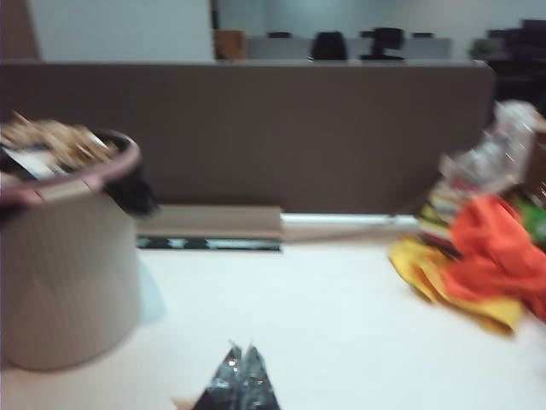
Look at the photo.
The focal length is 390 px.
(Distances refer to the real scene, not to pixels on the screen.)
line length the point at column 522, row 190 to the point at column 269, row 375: 0.6 m
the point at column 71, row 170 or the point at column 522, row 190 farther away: the point at column 522, row 190
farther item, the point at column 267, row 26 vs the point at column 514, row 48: the point at column 267, row 26
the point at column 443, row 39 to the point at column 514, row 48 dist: 1.4 m
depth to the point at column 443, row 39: 4.2 m
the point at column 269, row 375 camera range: 0.5 m
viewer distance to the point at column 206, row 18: 2.4 m
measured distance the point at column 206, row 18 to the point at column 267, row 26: 2.3 m
